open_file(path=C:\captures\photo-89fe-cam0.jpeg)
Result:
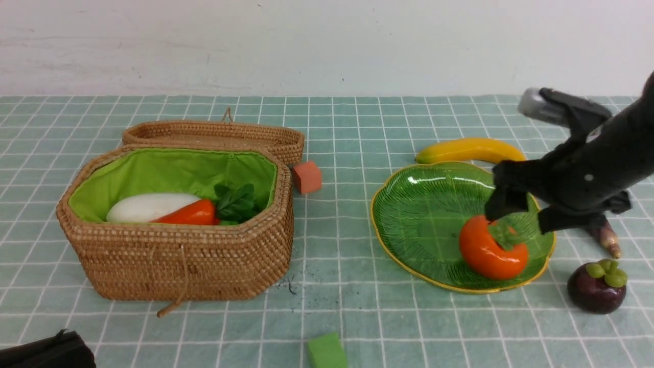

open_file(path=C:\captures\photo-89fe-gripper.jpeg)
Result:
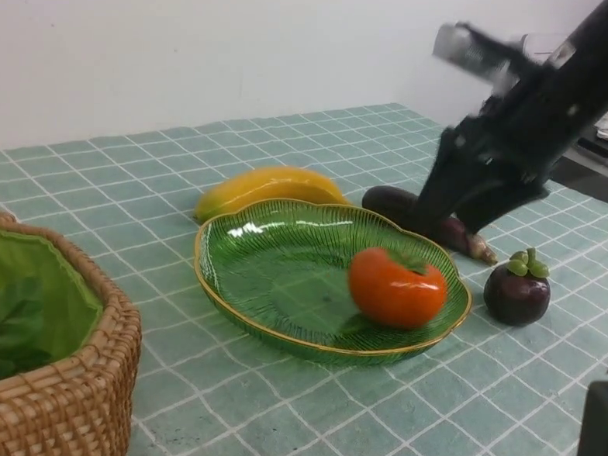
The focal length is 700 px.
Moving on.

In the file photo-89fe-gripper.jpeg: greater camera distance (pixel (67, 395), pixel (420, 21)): pixel (420, 21)
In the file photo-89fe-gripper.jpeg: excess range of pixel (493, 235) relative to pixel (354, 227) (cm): 16.2
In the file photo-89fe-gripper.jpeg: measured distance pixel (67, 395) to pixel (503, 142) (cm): 33.2
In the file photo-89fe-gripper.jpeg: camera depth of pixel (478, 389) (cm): 59.3
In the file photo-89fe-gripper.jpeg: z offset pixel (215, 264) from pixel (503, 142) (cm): 16.2
